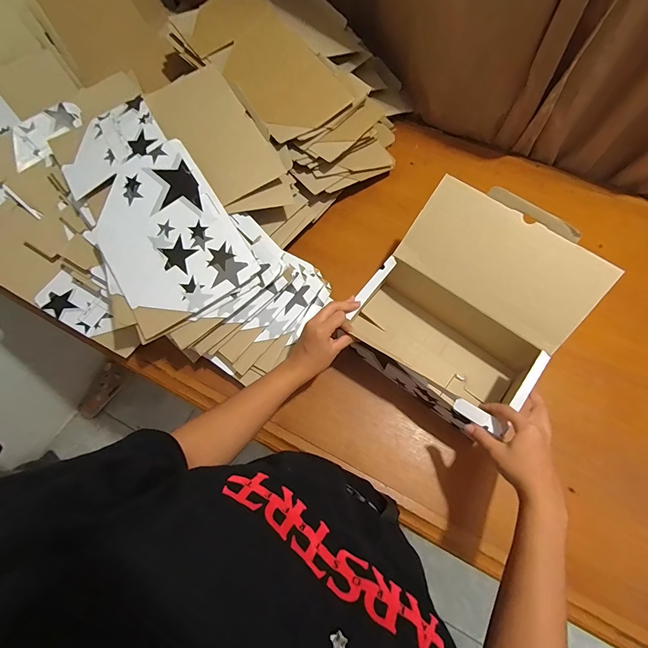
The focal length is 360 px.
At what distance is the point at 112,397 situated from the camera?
1312mm

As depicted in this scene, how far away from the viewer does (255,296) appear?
564mm

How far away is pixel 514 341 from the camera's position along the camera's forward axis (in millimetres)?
605

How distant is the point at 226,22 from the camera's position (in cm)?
71.8

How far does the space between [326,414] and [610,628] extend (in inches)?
18.82

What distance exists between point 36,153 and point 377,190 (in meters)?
0.645

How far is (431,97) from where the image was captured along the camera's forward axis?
769 millimetres

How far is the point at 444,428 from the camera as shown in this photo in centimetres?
61.4

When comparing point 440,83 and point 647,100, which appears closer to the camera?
point 647,100

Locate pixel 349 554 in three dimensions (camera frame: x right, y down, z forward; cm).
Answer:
(1.7, 15.2, 23.5)

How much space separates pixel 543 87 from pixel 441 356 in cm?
49.4

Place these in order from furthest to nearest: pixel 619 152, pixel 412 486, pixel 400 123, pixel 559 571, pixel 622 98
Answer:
pixel 400 123
pixel 619 152
pixel 622 98
pixel 412 486
pixel 559 571

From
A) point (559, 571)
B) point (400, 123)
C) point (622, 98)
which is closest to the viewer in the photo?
point (559, 571)

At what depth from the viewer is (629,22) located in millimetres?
515

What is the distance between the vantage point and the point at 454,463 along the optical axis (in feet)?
1.928

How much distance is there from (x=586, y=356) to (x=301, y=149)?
25.15 inches

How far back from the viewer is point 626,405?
0.599 m

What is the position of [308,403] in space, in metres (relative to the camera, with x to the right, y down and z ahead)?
(-0.026, 0.135, 0.607)

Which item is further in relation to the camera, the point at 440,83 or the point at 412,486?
the point at 440,83

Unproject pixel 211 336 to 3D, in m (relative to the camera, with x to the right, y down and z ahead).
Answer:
(-0.179, 0.020, 0.568)

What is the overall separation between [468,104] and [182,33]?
59.9 centimetres

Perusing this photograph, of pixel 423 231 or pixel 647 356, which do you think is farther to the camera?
pixel 647 356

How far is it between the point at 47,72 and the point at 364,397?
2.673 ft
